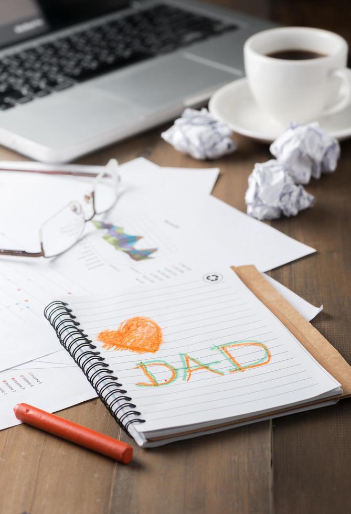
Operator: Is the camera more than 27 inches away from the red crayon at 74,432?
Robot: No
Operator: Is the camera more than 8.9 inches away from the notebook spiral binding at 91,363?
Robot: Yes
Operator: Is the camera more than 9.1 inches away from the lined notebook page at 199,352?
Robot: Yes
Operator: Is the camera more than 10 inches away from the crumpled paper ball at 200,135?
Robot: Yes
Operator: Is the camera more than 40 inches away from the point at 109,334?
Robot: No
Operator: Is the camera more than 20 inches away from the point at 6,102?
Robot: Yes
